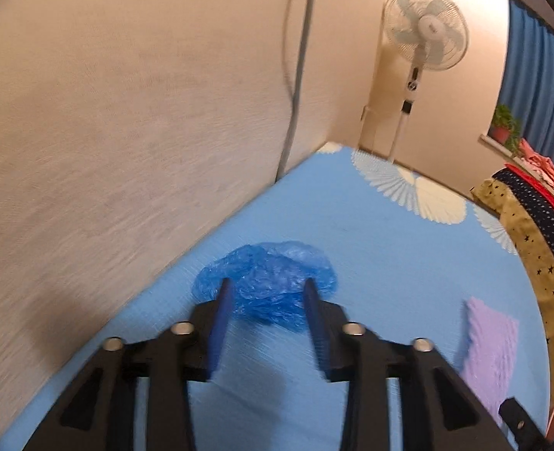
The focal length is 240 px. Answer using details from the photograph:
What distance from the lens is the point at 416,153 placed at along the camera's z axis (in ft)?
3.97

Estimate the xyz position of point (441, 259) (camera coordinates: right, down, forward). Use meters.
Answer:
(0.212, 0.043, 0.251)

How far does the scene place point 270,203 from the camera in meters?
0.26

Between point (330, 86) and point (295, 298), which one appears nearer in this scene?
point (295, 298)

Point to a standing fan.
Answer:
[425,35]

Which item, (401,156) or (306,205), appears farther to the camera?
(401,156)

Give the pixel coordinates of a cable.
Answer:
[296, 89]

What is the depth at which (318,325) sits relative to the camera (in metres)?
0.08

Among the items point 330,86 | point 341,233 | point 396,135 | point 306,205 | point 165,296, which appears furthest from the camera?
point 396,135

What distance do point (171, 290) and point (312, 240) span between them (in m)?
0.14

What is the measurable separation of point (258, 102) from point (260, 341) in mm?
192

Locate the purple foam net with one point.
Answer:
(490, 362)

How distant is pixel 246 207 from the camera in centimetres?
24.8

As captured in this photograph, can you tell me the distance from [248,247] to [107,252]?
0.335ft

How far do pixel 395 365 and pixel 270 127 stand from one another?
229mm

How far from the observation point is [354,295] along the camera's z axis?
19.5cm

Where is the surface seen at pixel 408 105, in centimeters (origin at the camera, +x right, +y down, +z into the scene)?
(66.2, -59.7, 94.4)

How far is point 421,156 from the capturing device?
1.21 meters

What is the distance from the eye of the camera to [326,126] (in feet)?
1.43

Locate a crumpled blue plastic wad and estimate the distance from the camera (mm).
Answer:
[267, 282], 158 mm

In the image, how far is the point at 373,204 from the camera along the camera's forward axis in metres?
0.32
